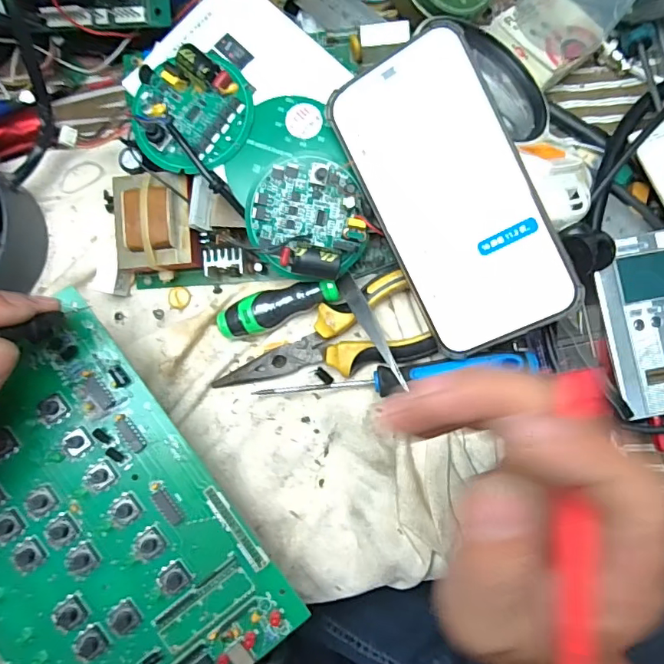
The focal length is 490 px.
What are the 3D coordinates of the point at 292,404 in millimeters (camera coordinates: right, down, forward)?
(-25, 45, 309)

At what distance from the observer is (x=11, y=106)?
12.92 inches

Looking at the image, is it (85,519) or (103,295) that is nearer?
(85,519)

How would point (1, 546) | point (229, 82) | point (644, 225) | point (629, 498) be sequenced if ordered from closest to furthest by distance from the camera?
point (629, 498) < point (1, 546) < point (229, 82) < point (644, 225)

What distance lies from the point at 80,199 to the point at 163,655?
285 mm

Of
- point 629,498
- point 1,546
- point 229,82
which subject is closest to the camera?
point 629,498

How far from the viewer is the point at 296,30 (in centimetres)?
29.6

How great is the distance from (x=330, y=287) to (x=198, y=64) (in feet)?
0.47

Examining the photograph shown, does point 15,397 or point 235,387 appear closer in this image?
point 15,397

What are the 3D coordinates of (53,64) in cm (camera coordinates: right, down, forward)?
(-19.8, -19.0, 35.0)

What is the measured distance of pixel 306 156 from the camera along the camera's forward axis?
0.923 feet

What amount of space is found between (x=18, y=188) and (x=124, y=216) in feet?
0.28

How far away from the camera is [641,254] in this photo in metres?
0.28

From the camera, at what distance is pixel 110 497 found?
26.0cm

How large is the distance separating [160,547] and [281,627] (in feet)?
0.25

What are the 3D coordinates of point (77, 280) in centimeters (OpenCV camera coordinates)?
(-16.7, -3.4, 32.4)

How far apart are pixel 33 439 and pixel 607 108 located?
41.0 centimetres

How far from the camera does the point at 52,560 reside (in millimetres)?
250

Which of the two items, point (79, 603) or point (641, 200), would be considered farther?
point (641, 200)

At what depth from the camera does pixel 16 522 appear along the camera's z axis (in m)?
0.25

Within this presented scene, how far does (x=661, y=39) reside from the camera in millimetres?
323

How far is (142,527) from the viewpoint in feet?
0.84

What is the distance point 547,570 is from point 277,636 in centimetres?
17.0
